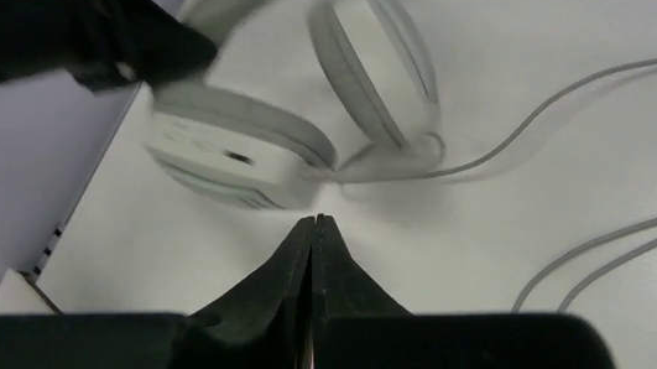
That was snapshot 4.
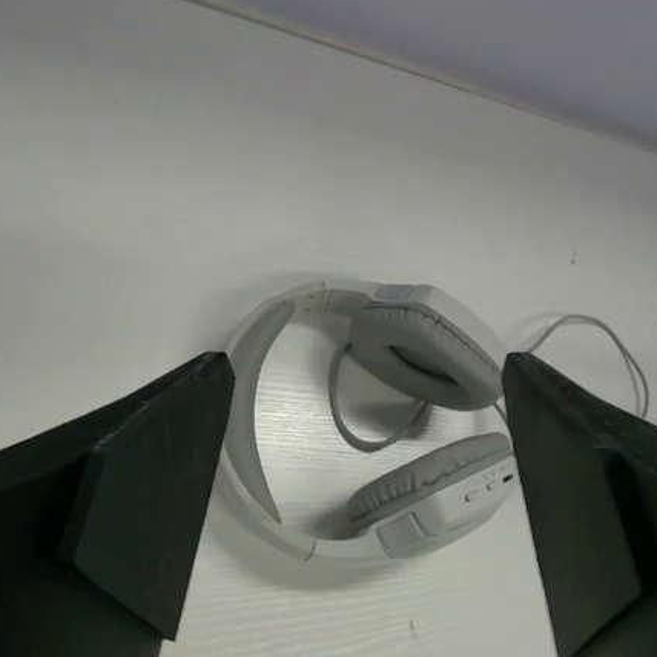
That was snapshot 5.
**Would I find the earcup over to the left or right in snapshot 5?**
right

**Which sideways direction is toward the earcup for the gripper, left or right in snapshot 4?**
left

